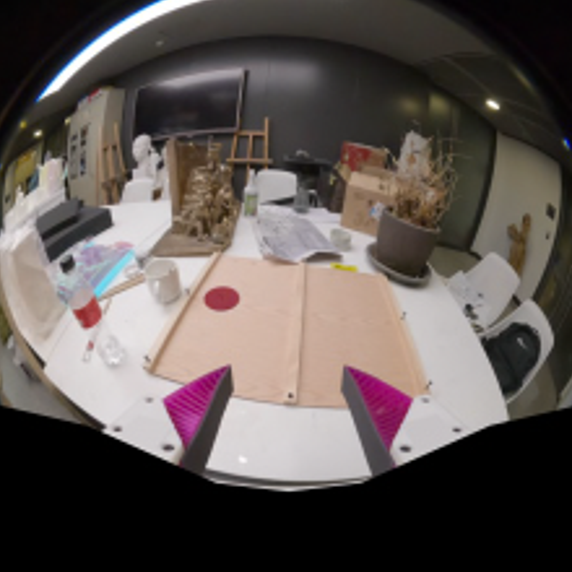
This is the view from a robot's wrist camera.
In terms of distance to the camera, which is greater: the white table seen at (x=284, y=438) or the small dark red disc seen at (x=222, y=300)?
The small dark red disc
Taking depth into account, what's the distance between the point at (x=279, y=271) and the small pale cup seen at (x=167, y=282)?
0.325 m
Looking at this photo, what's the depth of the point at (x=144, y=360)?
0.352 m
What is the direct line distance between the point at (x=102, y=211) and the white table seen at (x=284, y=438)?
1.220 m
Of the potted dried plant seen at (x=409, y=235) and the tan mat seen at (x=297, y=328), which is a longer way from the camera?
The potted dried plant
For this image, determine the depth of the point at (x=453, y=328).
0.529 m
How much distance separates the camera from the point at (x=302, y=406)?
0.351 m
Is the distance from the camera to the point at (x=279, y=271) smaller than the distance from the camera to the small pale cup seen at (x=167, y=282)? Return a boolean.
False
